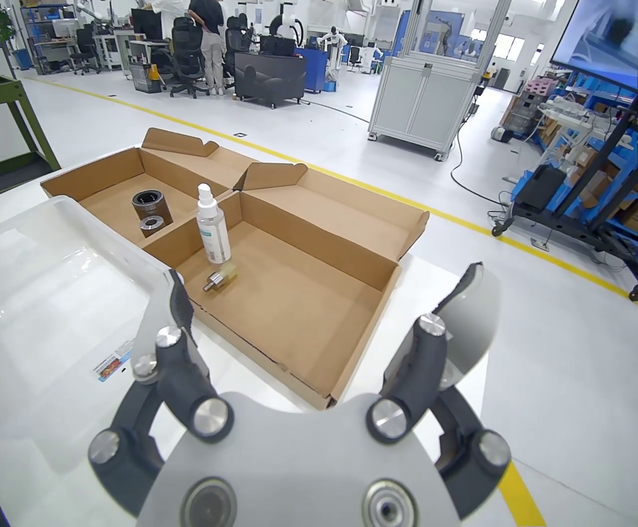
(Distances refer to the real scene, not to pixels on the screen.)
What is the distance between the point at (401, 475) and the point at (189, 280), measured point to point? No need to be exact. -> 39 centimeters.
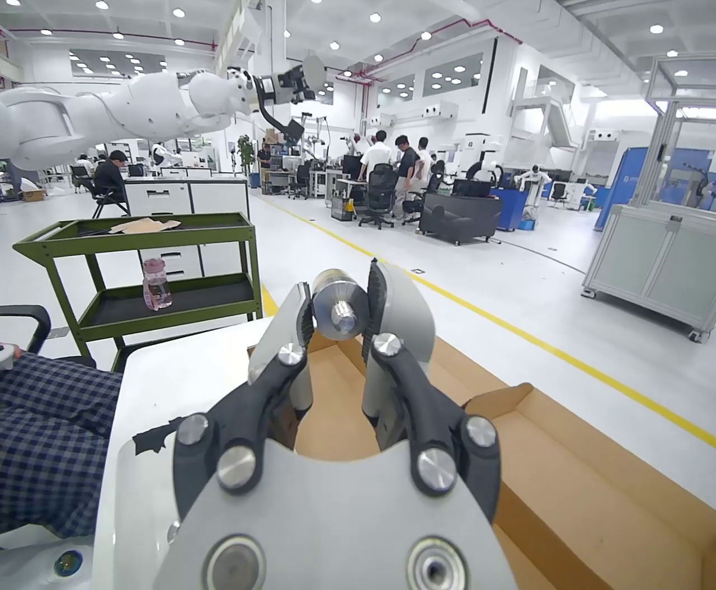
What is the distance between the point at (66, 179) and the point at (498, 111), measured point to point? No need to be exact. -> 786 centimeters.
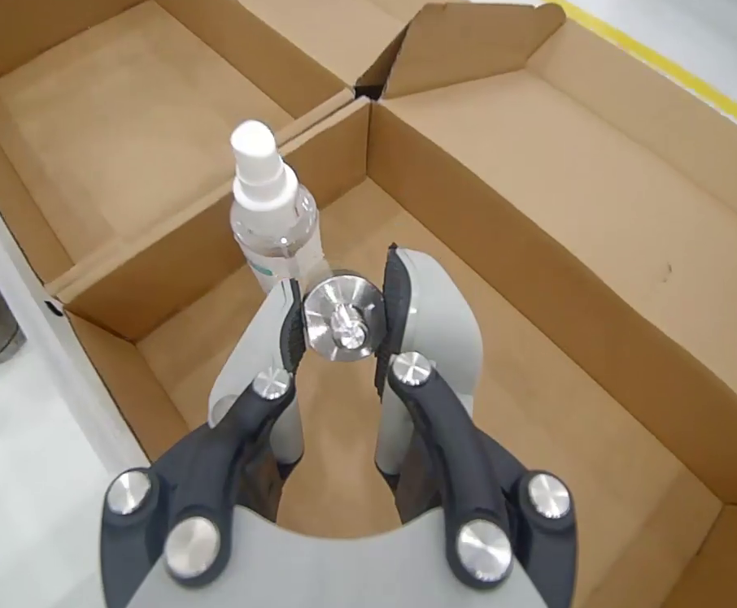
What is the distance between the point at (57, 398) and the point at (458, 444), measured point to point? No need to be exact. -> 26 centimeters.
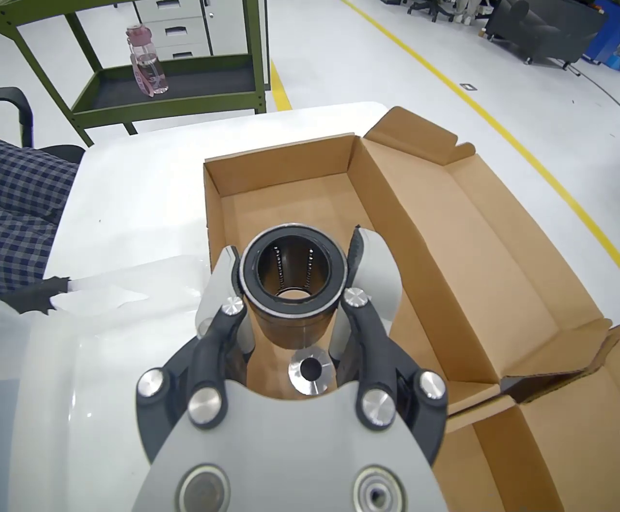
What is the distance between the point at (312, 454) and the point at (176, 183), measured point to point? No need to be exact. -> 40 centimeters.
